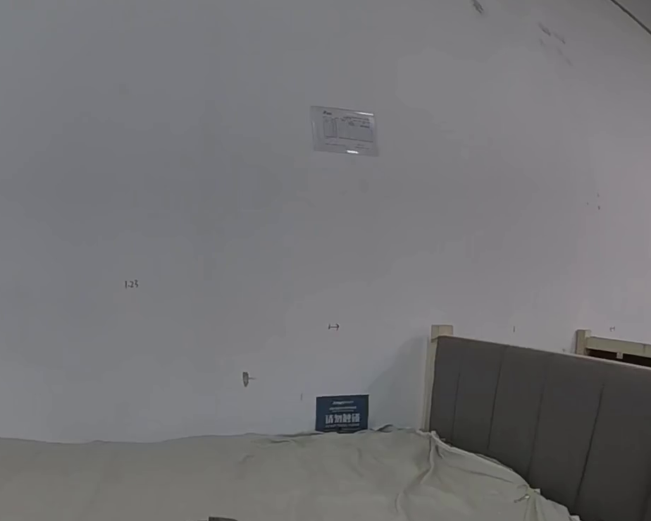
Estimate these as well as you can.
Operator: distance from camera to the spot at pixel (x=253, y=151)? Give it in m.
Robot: The spot at pixel (x=253, y=151) sits about 1.223m away.
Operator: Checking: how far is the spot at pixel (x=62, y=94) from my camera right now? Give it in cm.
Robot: The spot at pixel (x=62, y=94) sits about 106.0cm away.
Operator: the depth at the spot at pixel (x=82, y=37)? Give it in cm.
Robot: About 109.9cm from the camera.
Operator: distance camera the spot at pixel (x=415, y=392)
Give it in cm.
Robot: It's about 130.1cm away.
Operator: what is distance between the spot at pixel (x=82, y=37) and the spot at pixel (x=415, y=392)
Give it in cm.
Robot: I'd say 166.5cm.
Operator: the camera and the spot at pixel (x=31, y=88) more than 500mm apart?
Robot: yes
